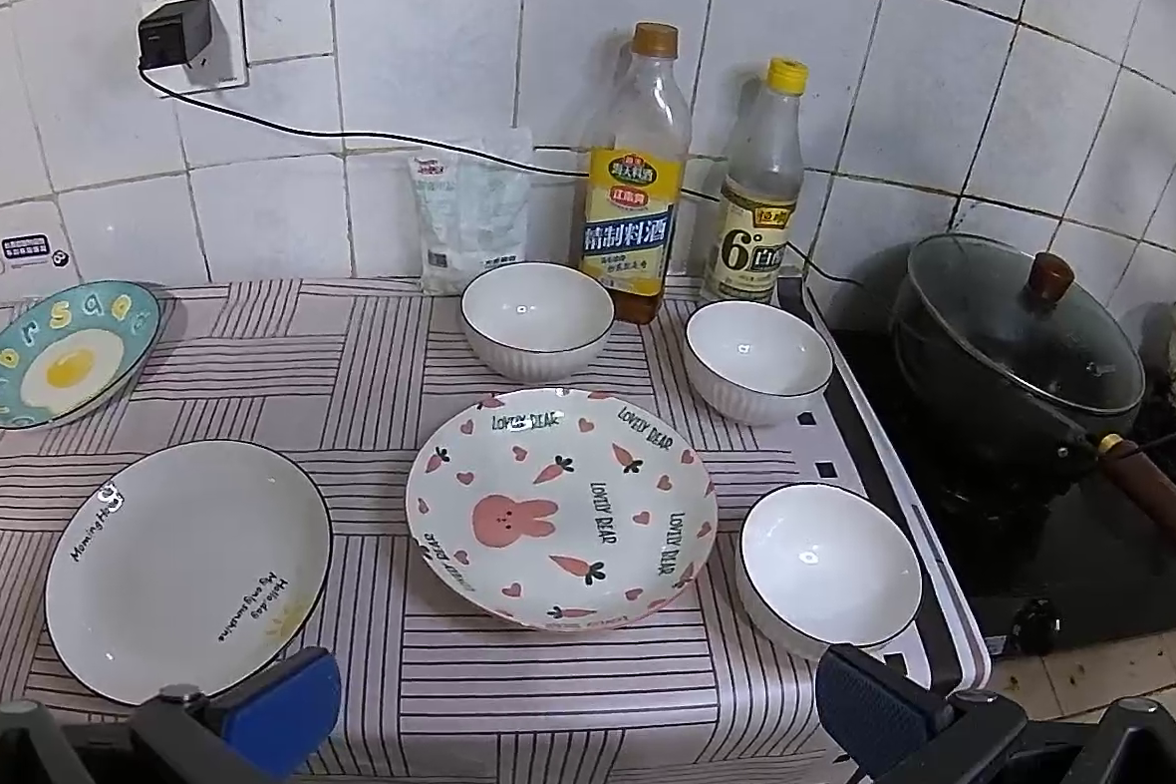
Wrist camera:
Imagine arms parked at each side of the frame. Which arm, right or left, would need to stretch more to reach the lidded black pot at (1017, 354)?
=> Left
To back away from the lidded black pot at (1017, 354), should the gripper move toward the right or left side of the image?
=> Left
